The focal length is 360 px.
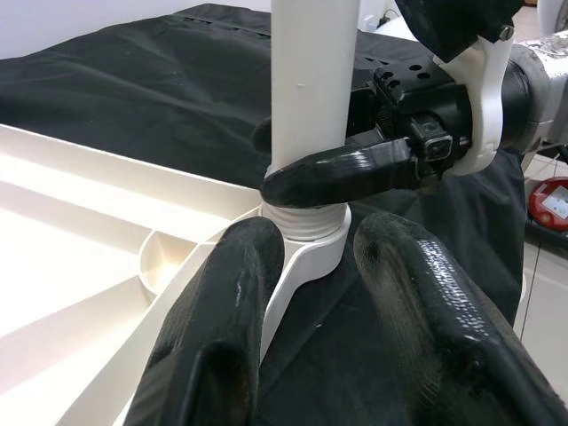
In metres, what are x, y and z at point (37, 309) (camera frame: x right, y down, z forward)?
(-0.129, 0.050, 0.182)

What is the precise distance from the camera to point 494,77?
15.6cm

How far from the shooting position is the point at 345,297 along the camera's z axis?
199 mm

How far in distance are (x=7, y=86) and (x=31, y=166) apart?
169 millimetres

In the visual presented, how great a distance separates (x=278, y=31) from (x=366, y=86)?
7.1 cm

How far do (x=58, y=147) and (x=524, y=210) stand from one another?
34.7 cm

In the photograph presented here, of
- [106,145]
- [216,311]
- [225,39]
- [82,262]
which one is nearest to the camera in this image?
[216,311]

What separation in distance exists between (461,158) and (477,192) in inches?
3.83

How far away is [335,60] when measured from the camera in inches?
5.60

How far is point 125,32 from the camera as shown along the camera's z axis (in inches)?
20.49

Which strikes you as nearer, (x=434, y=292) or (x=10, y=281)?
(x=434, y=292)

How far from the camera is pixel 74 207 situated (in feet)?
0.72

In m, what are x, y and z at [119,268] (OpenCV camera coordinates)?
(-0.097, 0.032, 0.204)

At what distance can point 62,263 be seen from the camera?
209 mm

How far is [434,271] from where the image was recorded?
66 mm

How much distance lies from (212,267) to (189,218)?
0.546 feet

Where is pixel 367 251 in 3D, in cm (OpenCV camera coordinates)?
(2.0, 1.0, 9.1)

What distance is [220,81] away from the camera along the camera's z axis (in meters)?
0.41

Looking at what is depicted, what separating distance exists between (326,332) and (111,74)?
0.40 meters

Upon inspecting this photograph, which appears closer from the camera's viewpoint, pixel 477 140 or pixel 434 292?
pixel 434 292

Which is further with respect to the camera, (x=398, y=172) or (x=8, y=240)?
(x=8, y=240)

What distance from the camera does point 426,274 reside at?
0.07m

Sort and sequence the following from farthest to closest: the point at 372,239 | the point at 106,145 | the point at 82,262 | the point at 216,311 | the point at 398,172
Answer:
1. the point at 106,145
2. the point at 82,262
3. the point at 398,172
4. the point at 372,239
5. the point at 216,311
